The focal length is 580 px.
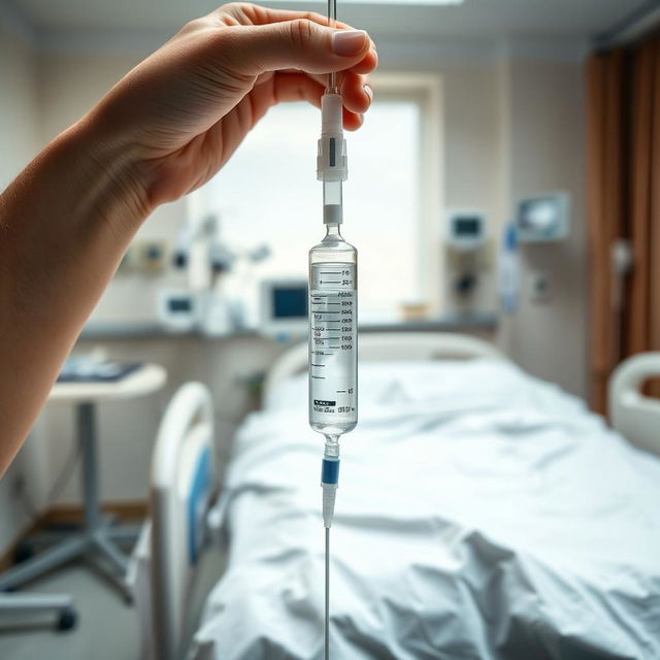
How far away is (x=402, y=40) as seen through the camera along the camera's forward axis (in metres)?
2.65

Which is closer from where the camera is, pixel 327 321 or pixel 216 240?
pixel 327 321

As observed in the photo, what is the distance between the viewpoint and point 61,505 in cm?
284

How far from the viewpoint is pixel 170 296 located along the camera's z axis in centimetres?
276

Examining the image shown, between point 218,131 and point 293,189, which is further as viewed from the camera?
point 293,189

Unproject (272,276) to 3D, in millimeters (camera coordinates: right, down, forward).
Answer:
(-272, -253, 2746)

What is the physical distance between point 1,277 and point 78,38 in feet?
6.95

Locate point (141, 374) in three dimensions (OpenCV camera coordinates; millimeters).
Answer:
(-814, 194, 2496)

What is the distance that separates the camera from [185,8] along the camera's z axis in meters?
0.84

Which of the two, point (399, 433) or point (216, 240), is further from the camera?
point (216, 240)

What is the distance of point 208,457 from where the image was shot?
176cm

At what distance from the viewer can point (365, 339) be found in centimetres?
278

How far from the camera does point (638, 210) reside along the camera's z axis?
2.66m

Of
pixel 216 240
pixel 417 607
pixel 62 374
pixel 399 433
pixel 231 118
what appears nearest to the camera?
pixel 231 118

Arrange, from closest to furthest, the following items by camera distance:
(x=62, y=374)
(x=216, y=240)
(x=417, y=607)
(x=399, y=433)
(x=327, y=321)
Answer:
(x=327, y=321) < (x=417, y=607) < (x=399, y=433) < (x=62, y=374) < (x=216, y=240)

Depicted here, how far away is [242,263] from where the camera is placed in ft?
9.57

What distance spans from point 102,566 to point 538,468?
189cm

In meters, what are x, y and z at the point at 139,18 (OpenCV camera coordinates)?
(-0.45, -0.74, 1.36)

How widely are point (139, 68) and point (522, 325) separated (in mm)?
2689

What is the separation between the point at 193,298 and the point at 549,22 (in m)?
2.07

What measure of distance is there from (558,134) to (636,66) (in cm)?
43

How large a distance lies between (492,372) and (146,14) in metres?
1.63

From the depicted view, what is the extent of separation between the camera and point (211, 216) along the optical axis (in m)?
2.73
